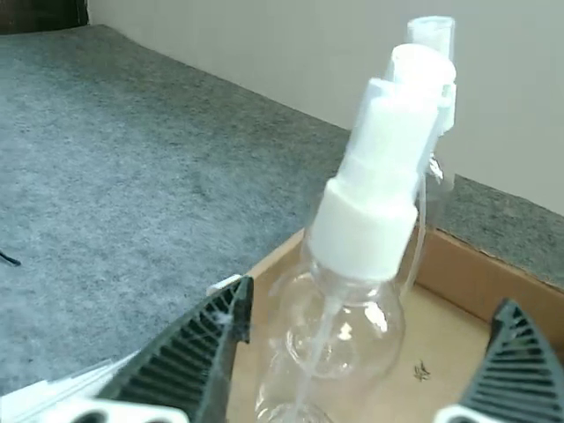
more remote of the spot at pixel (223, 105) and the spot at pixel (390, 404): spot at pixel (223, 105)
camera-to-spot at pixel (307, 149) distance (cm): 37.5
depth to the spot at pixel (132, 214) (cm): 26.7
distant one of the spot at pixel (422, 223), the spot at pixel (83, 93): spot at pixel (83, 93)
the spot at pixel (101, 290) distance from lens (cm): 21.5
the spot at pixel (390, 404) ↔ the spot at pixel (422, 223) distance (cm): 9.0
